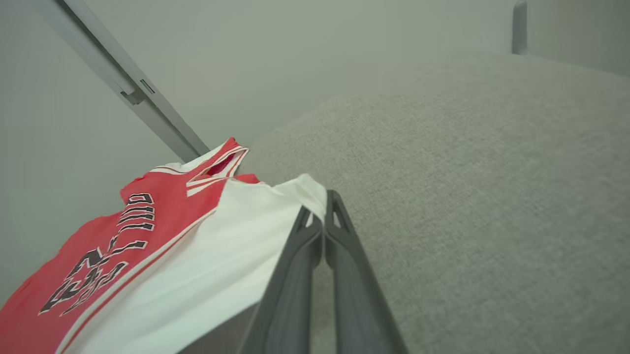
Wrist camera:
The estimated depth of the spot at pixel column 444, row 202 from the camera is fifteen centimetres.
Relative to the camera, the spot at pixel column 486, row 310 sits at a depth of eleven centimetres.
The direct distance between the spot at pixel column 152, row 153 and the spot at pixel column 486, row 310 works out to seventy-two centimetres.
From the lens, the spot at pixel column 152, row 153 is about sixty-two centimetres away.
